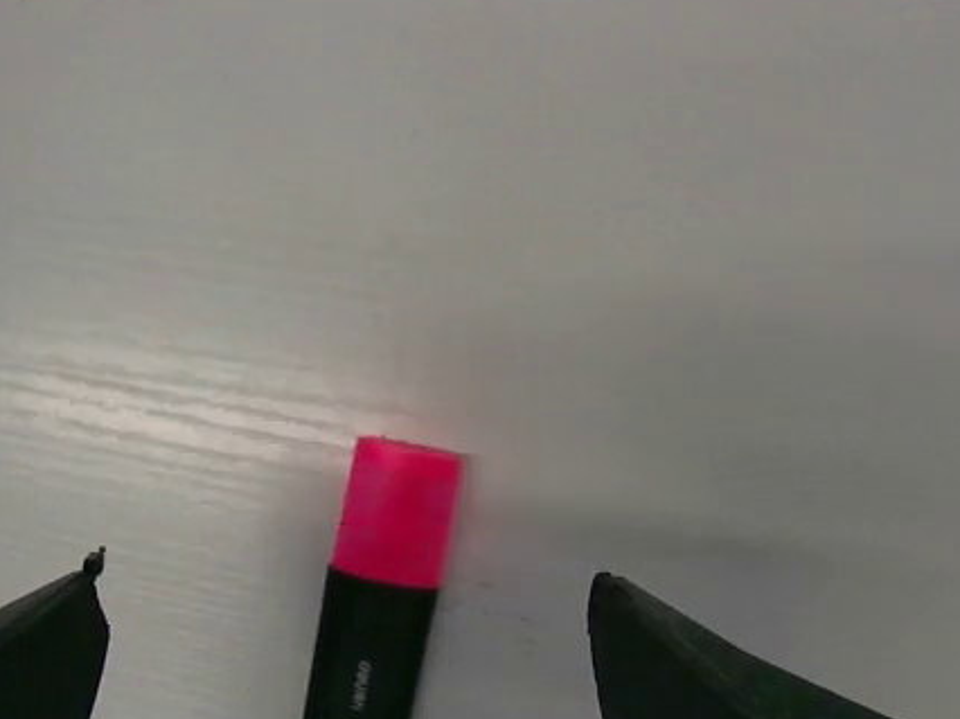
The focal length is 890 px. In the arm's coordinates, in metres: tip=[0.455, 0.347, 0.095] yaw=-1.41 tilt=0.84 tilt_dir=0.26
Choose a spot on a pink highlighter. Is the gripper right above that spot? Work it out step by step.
Pink highlighter: at (390, 551)
Spot straight below the gripper: (383, 555)
Gap right in the picture ≈ 0.001 m
Gap up in the picture ≈ 0.001 m
Picture right, in the arm's axes = (cos(yaw), sin(yaw)) = (cos(-1.41), sin(-1.41)) = (0.160, -0.987)
Picture up, in the arm's axes = (-sin(yaw), cos(yaw)) = (0.987, 0.160)
Move = gap right × picture right + gap up × picture up = 0.001 × (0.160, -0.987) + 0.001 × (0.987, 0.160) = (0.001, -0.001) m
Target = tip + move = (0.455, 0.347) + (0.001, -0.001) = (0.456, 0.346) m
Length of the move = √(0.001² + (-0.001)²) = 0.001 m
Lined up (within 0.02 m)? 0.001 < 0.02, so yes
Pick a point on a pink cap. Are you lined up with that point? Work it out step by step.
Pink cap: at (400, 499)
Spot straight below the gripper: (383, 555)
Gap right in the picture ≈ 0.004 m
Gap up in the picture ≈ 0.013 m
Picture right, in the arm's axes = (cos(yaw), sin(yaw)) = (cos(-1.41), sin(-1.41)) = (0.160, -0.987)
Picture up, in the arm's axes = (-sin(yaw), cos(yaw)) = (0.987, 0.160)
Move = gap right × picture right + gap up × picture up = 0.004 × (0.160, -0.987) + 0.013 × (0.987, 0.160) = (0.013, -0.002) m
Target = tip + move = (0.455, 0.347) + (0.013, -0.002) = (0.468, 0.345) m
Length of the move = √(0.013² + (-0.002)²) = 0.013 m
Lined up (within 0.02 m)? 0.013 < 0.02, so yes
